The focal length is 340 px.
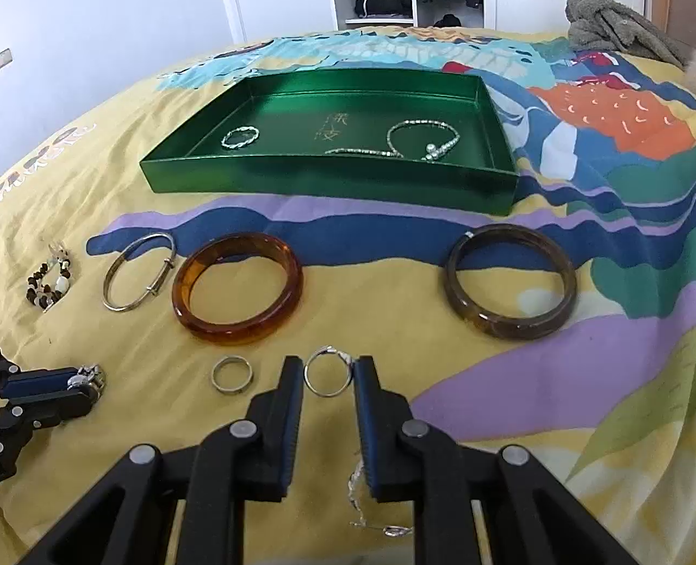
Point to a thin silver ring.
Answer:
(329,371)

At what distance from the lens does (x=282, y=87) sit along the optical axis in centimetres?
37.1

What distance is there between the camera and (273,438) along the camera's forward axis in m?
0.077

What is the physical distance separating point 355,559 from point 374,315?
11.1cm

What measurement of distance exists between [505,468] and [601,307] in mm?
122

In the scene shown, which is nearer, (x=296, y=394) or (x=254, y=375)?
(x=296, y=394)

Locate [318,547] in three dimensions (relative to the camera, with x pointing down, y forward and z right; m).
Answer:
(0.096, 0.092, -0.009)

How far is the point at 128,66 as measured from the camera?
1349 mm

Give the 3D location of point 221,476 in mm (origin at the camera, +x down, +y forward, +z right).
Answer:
(42, 60, -27)

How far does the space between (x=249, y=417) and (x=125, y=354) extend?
0.410 feet

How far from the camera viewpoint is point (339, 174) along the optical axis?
0.210 metres

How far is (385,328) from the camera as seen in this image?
15.6cm

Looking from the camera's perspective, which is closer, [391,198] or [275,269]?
[275,269]

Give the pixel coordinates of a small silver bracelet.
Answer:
[240, 137]

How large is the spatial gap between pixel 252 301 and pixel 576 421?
0.171m

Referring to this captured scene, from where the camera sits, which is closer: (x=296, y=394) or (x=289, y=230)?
(x=296, y=394)

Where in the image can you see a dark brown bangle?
(511, 282)

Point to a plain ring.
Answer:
(232,374)

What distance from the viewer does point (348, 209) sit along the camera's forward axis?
21.5 cm

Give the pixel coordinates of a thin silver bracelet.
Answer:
(378,503)

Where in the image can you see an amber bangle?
(237, 287)

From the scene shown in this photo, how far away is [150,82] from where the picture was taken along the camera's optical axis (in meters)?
0.694

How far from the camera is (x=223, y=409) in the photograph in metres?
0.135
